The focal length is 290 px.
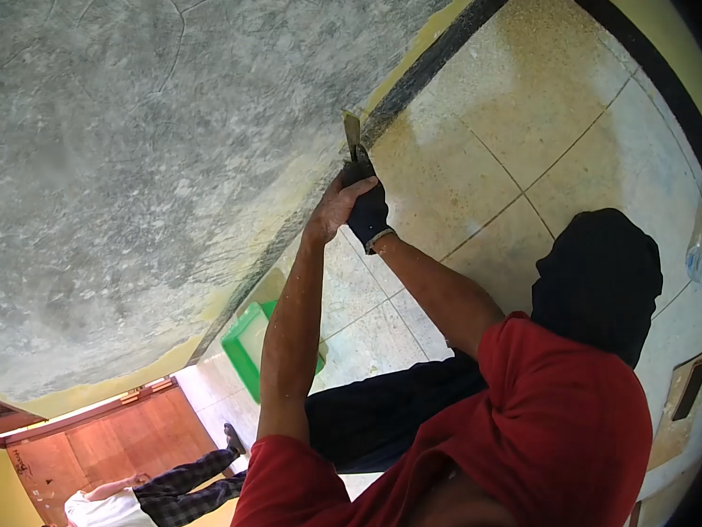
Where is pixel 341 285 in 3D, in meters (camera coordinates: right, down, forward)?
(-0.025, 0.057, 0.767)

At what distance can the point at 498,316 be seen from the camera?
1.040ft

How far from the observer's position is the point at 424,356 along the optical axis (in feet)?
2.204

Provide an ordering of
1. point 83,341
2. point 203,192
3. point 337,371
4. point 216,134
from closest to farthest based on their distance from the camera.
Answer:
point 216,134 → point 203,192 → point 83,341 → point 337,371

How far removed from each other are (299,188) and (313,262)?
25.9cm

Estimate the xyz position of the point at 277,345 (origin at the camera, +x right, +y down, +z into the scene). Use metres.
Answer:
(-0.090, 0.102, 0.340)

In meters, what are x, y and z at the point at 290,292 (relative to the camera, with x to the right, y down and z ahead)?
(-0.079, 0.038, 0.376)

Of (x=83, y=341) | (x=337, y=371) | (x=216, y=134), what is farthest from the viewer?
(x=337, y=371)

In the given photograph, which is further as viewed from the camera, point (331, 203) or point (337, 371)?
point (337, 371)

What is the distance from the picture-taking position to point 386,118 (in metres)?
0.554

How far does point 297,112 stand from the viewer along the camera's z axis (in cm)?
38.8

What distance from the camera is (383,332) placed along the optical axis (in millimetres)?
723

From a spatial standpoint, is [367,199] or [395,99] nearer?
[367,199]

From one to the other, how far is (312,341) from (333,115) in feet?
1.209

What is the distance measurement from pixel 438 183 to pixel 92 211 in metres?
0.615

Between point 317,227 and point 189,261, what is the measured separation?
13.30 inches

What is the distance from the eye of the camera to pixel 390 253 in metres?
0.424

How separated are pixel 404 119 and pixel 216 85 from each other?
0.424m

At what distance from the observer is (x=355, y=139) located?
1.526 ft

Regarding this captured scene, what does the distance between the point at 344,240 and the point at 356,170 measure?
29.6cm

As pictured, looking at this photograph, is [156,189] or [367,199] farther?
[367,199]

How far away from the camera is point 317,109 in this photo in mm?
411

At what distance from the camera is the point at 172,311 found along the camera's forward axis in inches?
28.10
